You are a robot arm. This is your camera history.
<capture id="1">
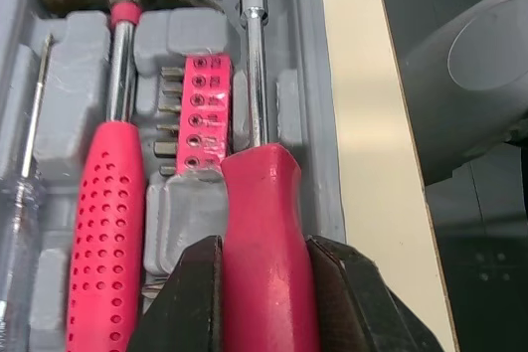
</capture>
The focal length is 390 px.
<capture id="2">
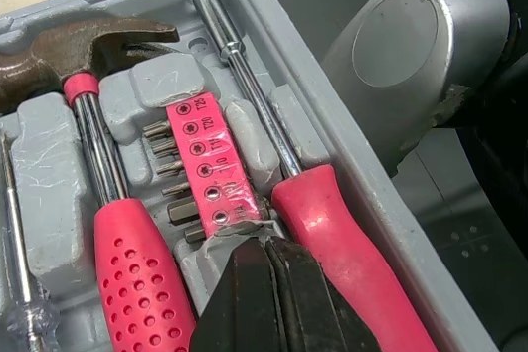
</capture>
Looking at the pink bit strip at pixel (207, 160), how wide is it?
0.6 in
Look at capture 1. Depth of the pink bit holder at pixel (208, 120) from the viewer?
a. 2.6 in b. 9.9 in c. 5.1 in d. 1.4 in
c.
